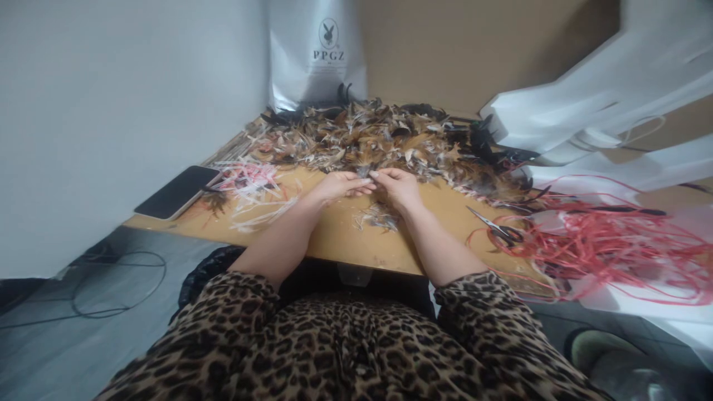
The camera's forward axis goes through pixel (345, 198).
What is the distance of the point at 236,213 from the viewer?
1.177 feet

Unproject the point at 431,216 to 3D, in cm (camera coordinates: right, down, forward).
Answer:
(14.5, 4.0, 29.8)

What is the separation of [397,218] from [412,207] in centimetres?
9.2

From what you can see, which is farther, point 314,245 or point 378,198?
point 378,198

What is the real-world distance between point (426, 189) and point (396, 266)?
0.878 ft

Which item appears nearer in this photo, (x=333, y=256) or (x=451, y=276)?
(x=451, y=276)

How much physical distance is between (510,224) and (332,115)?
57.5 centimetres

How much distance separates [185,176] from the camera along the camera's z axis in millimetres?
395

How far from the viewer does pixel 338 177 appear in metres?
0.333

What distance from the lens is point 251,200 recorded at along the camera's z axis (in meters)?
0.371

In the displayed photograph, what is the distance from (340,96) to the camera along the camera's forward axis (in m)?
0.522

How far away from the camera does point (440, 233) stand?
0.935 ft

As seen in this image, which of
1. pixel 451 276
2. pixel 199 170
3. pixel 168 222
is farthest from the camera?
pixel 199 170

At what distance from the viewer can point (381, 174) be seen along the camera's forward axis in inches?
12.50

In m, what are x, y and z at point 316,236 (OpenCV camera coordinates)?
(-0.059, 0.101, 0.353)

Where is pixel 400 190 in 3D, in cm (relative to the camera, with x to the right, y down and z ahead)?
(9.6, -1.9, 30.6)

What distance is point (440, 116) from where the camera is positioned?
635 millimetres

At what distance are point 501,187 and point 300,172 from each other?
48.0cm

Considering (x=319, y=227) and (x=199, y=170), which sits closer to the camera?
(x=319, y=227)

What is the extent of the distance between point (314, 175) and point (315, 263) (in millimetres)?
407

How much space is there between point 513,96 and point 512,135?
20.7 cm

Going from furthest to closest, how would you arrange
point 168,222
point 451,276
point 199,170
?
point 199,170 > point 168,222 > point 451,276

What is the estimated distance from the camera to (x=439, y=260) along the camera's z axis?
27.5 cm
